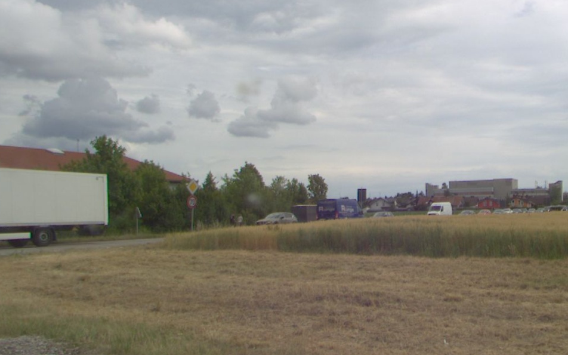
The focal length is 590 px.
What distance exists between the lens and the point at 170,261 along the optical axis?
1949 centimetres

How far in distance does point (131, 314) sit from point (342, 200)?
128 feet

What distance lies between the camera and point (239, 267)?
16815 mm

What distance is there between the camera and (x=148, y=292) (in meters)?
12.5

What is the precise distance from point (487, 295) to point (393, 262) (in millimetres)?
5973

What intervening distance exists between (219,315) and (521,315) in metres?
4.68

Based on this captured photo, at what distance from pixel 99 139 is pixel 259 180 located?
970 inches

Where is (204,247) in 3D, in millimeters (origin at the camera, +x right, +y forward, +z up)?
(-3075, 24175, -2702)

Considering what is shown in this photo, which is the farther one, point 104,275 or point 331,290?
point 104,275

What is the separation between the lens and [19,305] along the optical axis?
423 inches

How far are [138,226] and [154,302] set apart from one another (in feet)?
143

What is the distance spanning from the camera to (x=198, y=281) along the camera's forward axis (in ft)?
45.3

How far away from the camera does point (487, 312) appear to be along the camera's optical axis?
889 cm

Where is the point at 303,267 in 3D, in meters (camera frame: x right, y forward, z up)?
(0.56, 16.43, -2.42)

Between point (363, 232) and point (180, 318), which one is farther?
point (363, 232)

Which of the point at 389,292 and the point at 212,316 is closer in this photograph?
the point at 212,316

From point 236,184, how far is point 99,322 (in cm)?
5799

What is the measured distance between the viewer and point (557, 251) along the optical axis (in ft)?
56.0

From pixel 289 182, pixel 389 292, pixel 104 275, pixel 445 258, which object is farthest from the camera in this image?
pixel 289 182

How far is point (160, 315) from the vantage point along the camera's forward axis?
9.51 m

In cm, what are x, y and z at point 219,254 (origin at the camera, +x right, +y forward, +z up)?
(-220, 2114, -260)

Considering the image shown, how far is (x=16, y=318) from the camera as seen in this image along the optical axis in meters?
9.34

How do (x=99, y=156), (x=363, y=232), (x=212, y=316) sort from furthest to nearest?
1. (x=99, y=156)
2. (x=363, y=232)
3. (x=212, y=316)
